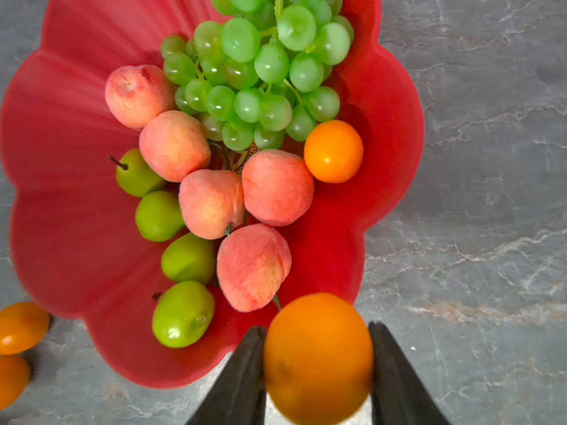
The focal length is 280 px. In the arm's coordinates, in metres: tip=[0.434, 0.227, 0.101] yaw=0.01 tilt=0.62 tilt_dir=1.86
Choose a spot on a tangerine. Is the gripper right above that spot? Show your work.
Tangerine: pixel (319, 359)
Going straight down, the gripper lands at: (317, 339)
Gap right in the picture ≈ 0.005 m
Gap up in the picture ≈ 0.004 m
Picture right, in the arm's axes = (cos(yaw), sin(yaw)) = (cos(0.01), sin(0.01)) = (1.000, 0.010)
Picture up, in the arm's axes = (-sin(yaw), cos(yaw)) = (-0.010, 1.000)
Move = gap right × picture right + gap up × picture up = 0.005 × (1.000, 0.010) + 0.004 × (-0.010, 1.000) = (0.005, 0.004) m
New position = tip + move = (0.434, 0.227) + (0.005, 0.004) = (0.439, 0.231) m
Distance to move = √(0.005² + 0.004²) = 0.006 m
Lined up (within 0.02 m)? 0.006 < 0.02, so yes
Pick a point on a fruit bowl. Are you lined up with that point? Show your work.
Fruit bowl: pixel (65, 171)
Going straight down, the gripper lands at: (317, 339)
Gap right in the picture ≈ -0.185 m
Gap up in the picture ≈ 0.066 m
Picture right, in the arm's axes = (cos(yaw), sin(yaw)) = (cos(0.01), sin(0.01)) = (1.000, 0.010)
Picture up, in the arm's axes = (-sin(yaw), cos(yaw)) = (-0.010, 1.000)
Move = gap right × picture right + gap up × picture up = -0.185 × (1.000, 0.010) + 0.066 × (-0.010, 1.000) = (-0.186, 0.064) m
New position = tip + move = (0.434, 0.227) + (-0.186, 0.064) = (0.248, 0.291) m
Distance to move = √((-0.186)² + 0.064²) = 0.197 m
Lined up (within 0.02 m)? 0.197 ≥ 0.02, so no
